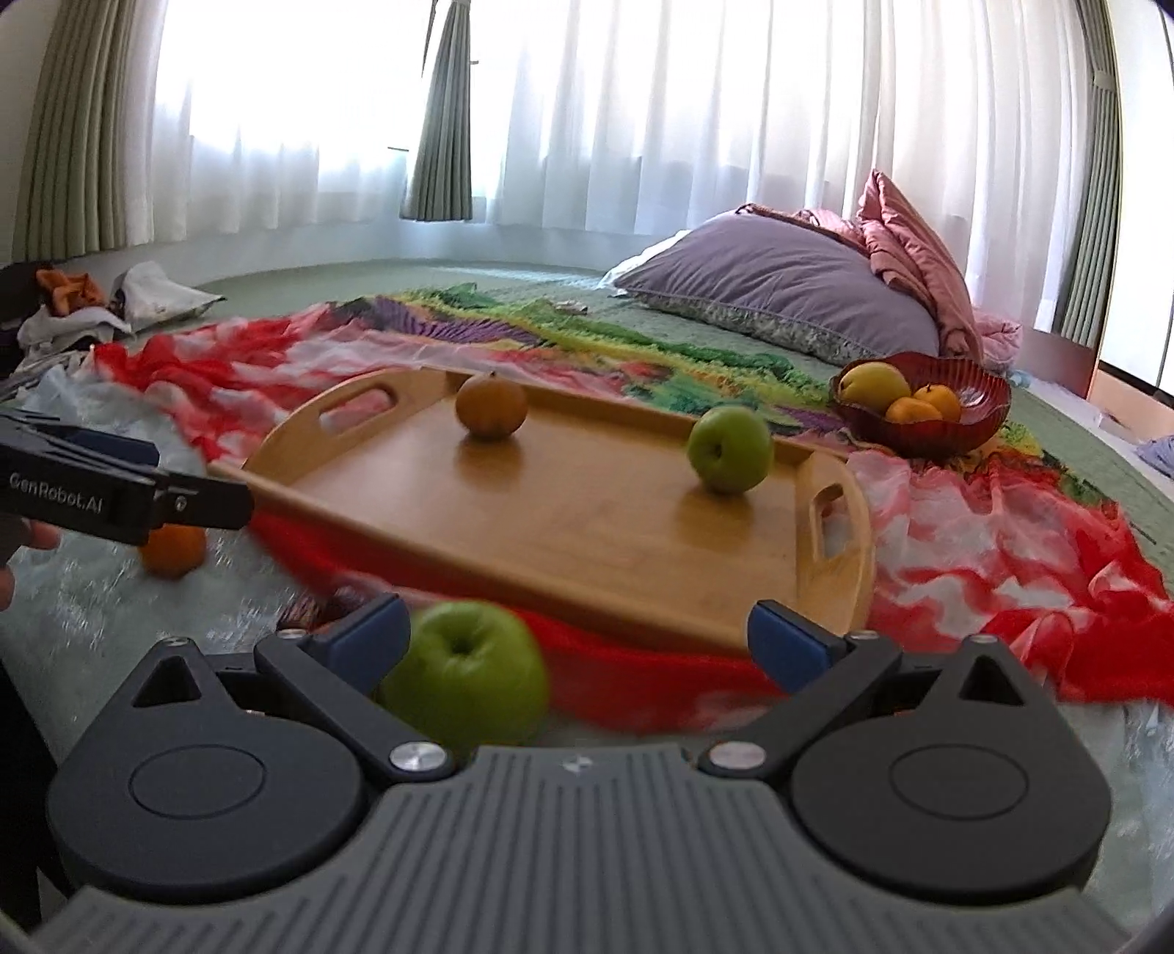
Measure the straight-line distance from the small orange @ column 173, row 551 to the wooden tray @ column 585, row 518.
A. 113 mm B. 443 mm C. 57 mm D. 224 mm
D.
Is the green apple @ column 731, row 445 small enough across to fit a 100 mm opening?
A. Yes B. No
A.
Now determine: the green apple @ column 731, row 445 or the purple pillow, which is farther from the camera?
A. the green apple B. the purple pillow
B.
